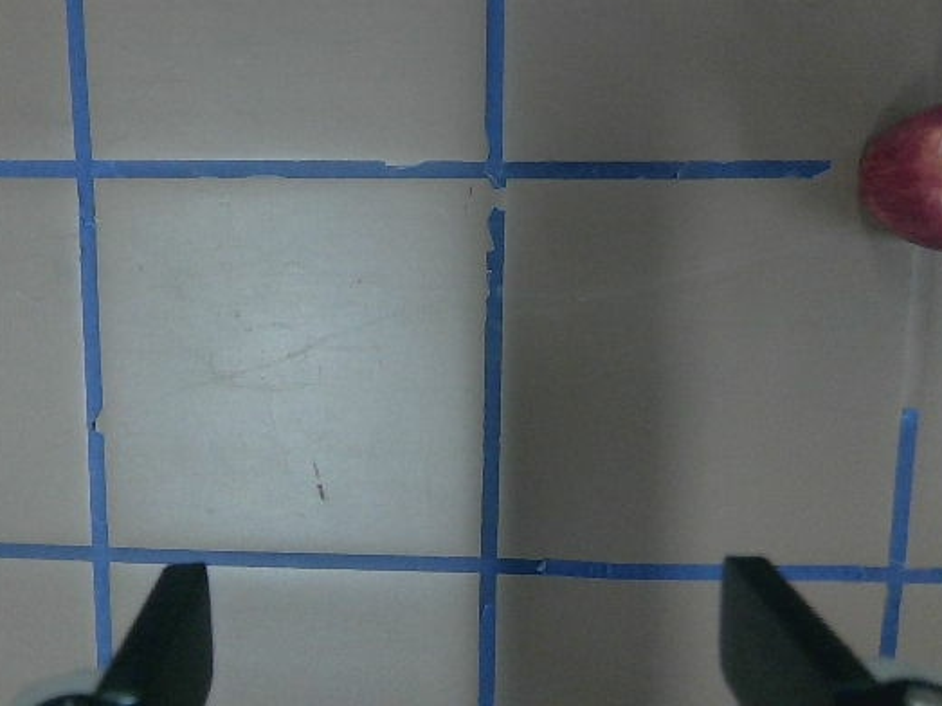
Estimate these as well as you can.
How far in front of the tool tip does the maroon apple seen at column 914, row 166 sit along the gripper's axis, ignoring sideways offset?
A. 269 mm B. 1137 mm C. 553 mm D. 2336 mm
A.

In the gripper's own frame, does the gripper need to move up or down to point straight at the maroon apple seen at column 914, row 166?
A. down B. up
B.

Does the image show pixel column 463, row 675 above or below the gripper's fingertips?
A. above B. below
B.

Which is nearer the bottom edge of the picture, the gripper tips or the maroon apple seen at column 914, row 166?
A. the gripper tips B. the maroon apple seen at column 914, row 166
A.

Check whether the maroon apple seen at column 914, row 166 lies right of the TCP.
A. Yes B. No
A.

